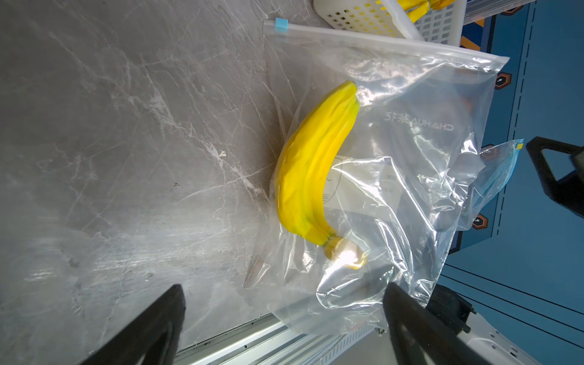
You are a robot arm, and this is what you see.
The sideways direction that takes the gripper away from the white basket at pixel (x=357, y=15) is left.
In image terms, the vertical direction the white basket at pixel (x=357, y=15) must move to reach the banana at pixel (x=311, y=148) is down.
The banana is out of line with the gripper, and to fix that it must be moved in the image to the left.
